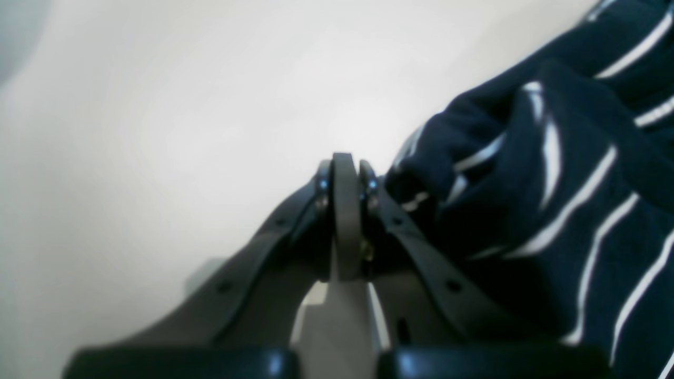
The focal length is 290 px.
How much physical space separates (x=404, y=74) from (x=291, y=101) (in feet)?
0.17

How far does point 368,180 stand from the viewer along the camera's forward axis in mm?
102

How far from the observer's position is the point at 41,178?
0.11m

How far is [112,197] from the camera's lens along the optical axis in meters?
0.11

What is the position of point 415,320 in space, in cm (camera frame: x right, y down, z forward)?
(1.7, 3.1, 6.9)

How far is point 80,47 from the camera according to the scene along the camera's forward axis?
0.381 feet

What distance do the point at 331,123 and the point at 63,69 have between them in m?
0.11

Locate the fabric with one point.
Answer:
(553, 200)

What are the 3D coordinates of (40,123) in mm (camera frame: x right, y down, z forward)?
(-123, -28, 114)

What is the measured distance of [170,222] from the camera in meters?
0.11

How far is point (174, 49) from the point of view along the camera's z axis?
0.389ft

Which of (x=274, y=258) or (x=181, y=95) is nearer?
(x=274, y=258)

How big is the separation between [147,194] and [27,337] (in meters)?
0.07

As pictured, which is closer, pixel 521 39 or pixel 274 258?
pixel 274 258

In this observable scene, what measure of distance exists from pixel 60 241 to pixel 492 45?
0.653ft

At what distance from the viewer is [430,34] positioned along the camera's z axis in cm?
12.7

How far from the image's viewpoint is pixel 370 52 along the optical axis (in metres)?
0.12

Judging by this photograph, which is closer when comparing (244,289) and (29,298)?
(244,289)
